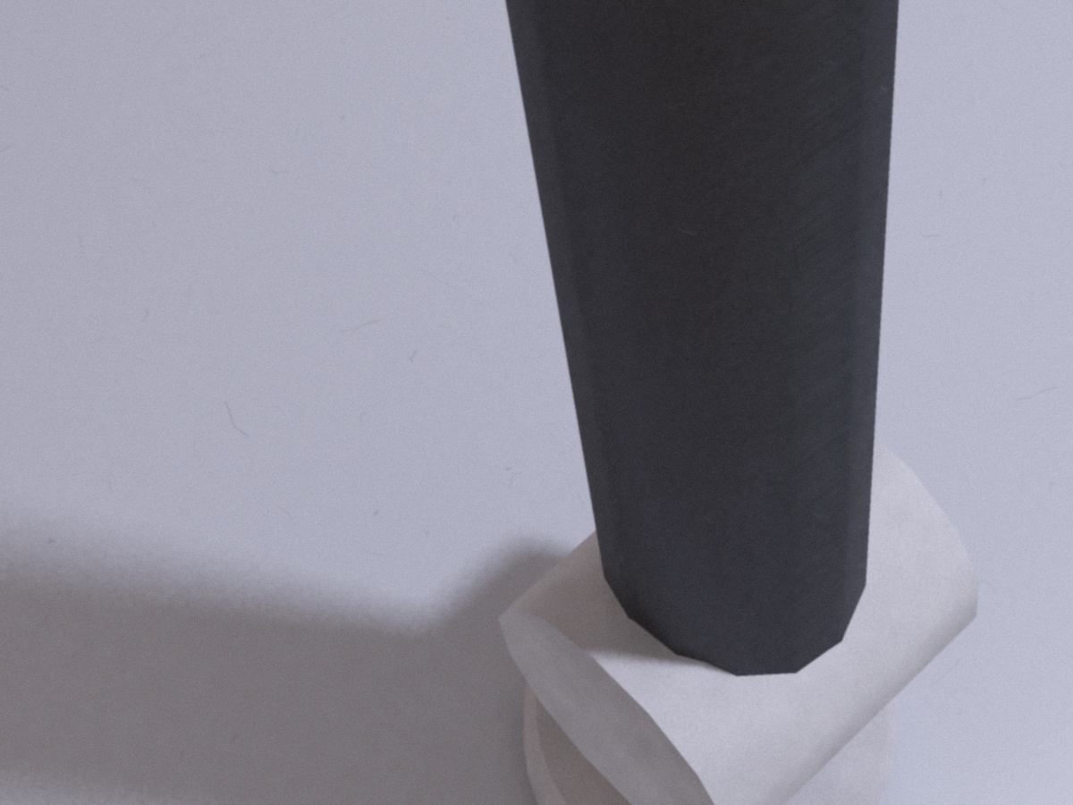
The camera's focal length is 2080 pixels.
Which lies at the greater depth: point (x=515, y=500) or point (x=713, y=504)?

It's point (x=515, y=500).

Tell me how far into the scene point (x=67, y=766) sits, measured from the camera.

709mm.

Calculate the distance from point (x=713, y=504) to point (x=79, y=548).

Estimated: 337mm.

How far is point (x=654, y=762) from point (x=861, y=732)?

Roughly 131mm.

